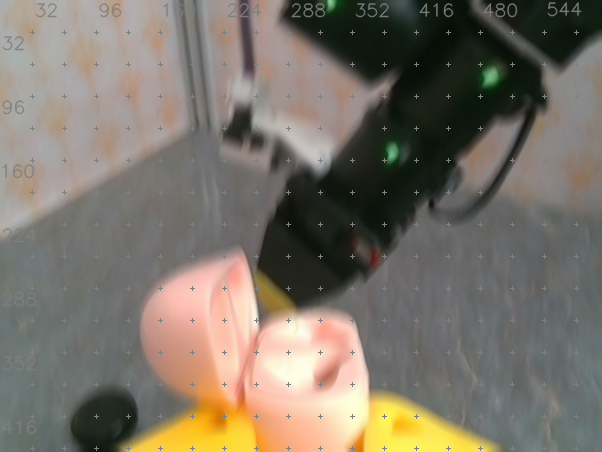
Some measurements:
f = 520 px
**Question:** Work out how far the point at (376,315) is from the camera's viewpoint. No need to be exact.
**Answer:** 505 mm.

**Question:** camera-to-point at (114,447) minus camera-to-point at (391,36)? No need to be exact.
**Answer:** 148 mm.

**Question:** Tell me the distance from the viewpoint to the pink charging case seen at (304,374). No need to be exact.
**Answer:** 85 mm.

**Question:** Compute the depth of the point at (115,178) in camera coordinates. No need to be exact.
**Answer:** 749 mm.

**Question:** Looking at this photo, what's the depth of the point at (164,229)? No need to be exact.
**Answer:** 634 mm.

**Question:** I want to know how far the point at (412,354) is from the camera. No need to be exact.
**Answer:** 462 mm.

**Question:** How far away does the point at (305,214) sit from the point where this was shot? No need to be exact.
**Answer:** 293 mm.

